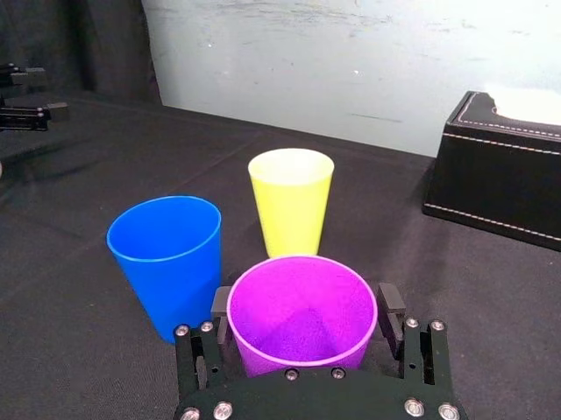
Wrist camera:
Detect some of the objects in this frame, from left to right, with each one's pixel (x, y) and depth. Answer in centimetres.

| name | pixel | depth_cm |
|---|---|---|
| blue cup | [168, 248] | 23.7 |
| yellow cup | [291, 186] | 23.2 |
| black leather tissue box | [495, 173] | 29.2 |

